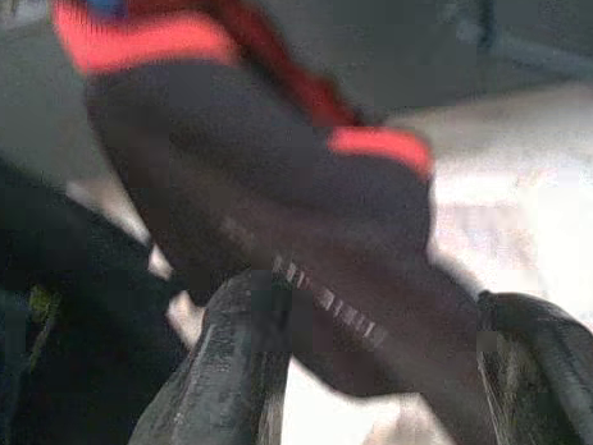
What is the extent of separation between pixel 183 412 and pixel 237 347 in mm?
11

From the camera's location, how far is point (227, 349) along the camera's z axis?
67 millimetres

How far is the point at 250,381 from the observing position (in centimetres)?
6.3

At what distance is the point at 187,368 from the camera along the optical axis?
0.218ft

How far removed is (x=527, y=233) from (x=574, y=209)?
0.102m

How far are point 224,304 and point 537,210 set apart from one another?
1007mm

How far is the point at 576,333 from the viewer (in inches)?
2.85

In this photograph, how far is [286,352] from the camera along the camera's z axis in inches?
3.05

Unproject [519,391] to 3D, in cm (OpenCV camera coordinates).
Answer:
(3.3, 2.5, 7.2)

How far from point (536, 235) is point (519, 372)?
0.955m

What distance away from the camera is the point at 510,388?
0.075 m

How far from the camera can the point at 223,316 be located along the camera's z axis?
0.247 ft

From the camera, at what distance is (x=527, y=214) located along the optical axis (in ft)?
3.183

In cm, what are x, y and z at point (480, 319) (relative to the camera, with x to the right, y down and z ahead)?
(3.2, 1.7, 8.7)

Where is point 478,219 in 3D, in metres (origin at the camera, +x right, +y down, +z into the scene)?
(0.359, -0.006, 1.000)

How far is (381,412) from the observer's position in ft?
2.699
